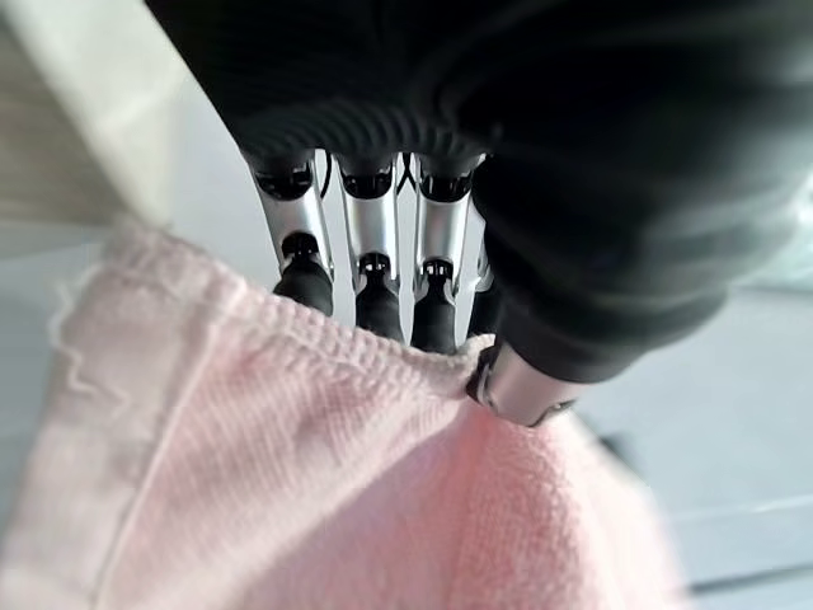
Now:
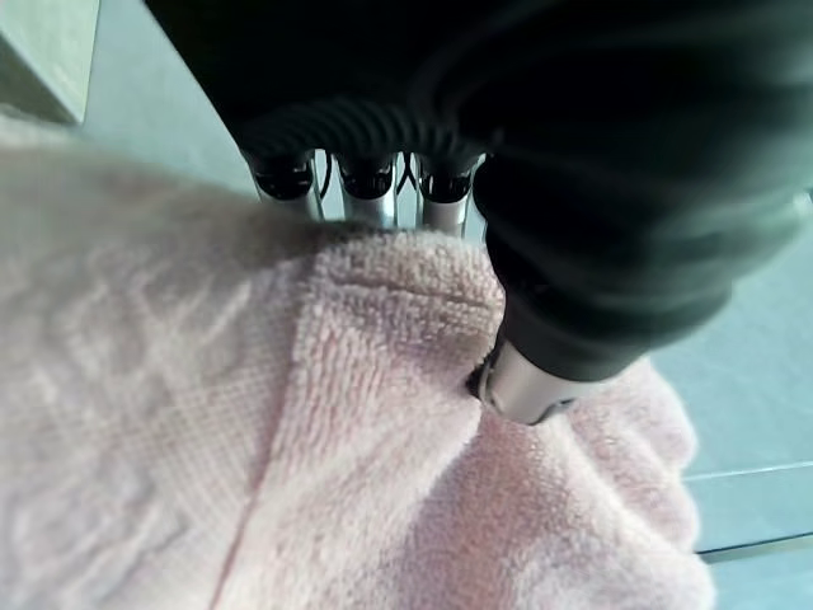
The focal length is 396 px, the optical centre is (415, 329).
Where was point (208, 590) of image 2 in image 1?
out of view
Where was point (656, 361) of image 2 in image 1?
[614, 424]
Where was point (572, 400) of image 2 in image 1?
on the gripper
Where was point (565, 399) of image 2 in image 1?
on the gripper
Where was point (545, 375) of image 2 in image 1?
on the gripper
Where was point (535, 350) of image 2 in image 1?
on the gripper
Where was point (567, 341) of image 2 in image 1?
on the gripper
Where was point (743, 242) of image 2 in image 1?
on the gripper
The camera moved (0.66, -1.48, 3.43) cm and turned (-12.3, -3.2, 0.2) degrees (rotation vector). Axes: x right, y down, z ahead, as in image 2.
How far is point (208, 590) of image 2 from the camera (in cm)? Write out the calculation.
In image 1: out of view, so can't triangulate
Depth by eye ≈ 13.0 cm
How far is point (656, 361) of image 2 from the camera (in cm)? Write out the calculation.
In image 1: (614, 424)
Lens distortion: small
Corrected for the turn = (614, 424) rotated by (12.3, 3.2, -0.2) degrees = (637, 338)
Parallax in y = 338 - 361 = -23 px
Pixels from centre = 338 - 329 = 9 px
Depth = (focal length × move down - pixels from centre × move ahead) / parallax = (396 × (-1.48) - 9 × 3.43) / (-23) = (-586.08 - 30.87) / (-23) = -616.95 / (-23) = 26.8 cm
